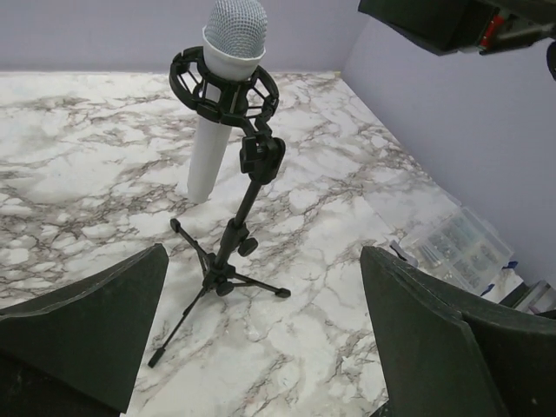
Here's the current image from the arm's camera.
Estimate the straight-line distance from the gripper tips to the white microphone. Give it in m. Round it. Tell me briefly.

About 0.17 m from the white microphone.

